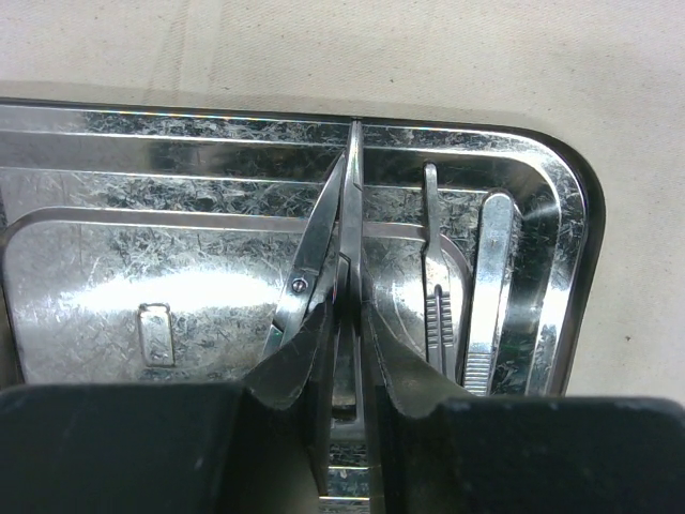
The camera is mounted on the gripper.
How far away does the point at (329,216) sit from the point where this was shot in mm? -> about 139 millimeters
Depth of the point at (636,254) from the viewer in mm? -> about 148 millimeters
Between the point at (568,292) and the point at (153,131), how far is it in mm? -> about 150 millimeters
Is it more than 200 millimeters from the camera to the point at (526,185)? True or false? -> false
